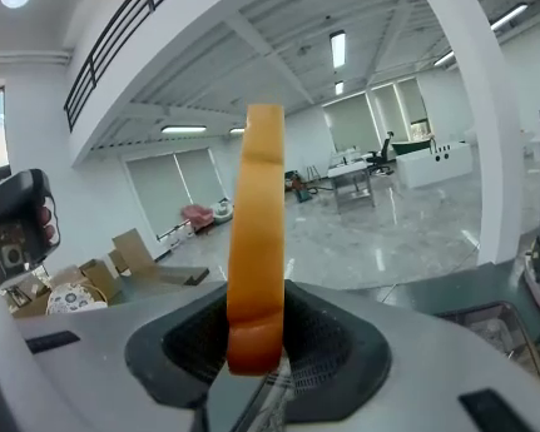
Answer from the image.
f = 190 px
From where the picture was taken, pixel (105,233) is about 303.3cm away.
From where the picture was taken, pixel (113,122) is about 217.7cm away.
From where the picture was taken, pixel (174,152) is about 473.2cm away.
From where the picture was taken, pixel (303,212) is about 423.2cm away.
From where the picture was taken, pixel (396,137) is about 502.7cm away.
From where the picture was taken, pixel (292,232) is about 354.9cm away.
